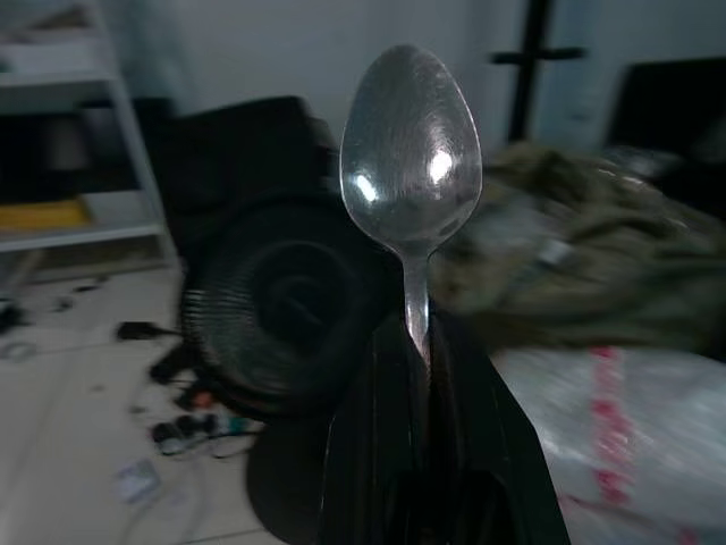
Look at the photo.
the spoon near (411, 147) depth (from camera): 12 cm
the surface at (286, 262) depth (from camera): 63 cm
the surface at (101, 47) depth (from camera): 100 cm
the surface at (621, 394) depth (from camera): 66 cm
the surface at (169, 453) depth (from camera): 93 cm
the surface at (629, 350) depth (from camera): 71 cm
